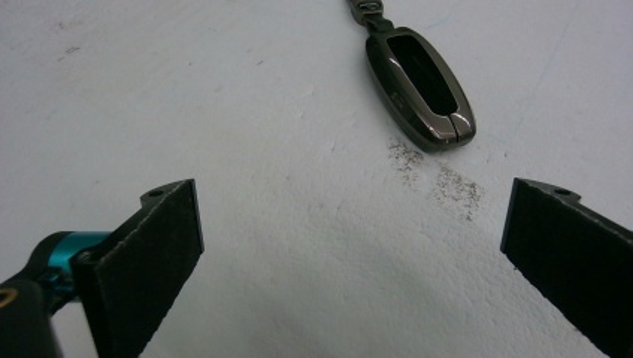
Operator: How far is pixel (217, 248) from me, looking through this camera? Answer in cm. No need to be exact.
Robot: 14
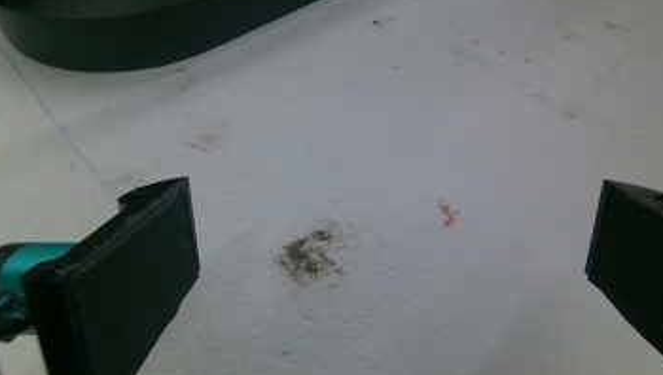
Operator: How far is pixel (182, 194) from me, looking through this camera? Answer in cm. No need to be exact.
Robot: 9
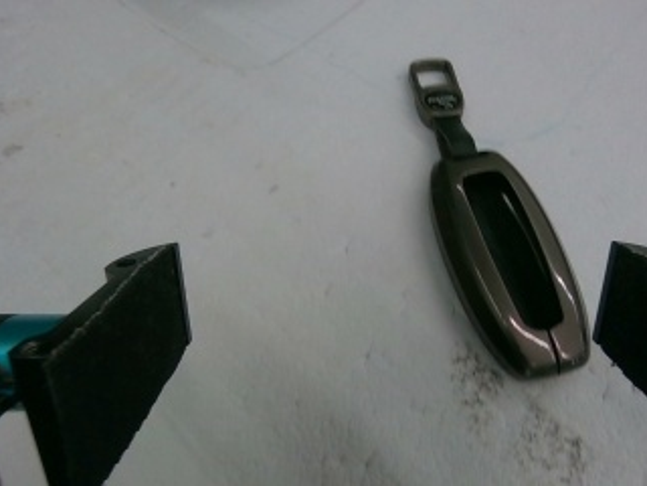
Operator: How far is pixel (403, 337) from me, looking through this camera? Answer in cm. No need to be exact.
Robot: 15
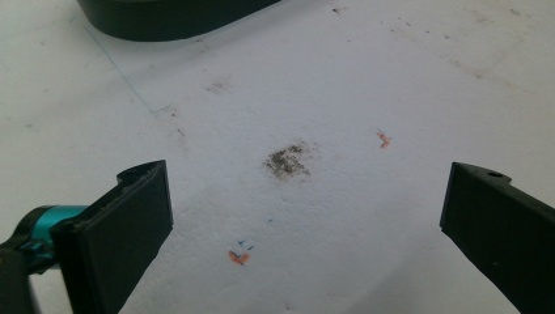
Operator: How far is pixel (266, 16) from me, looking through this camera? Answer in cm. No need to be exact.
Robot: 24
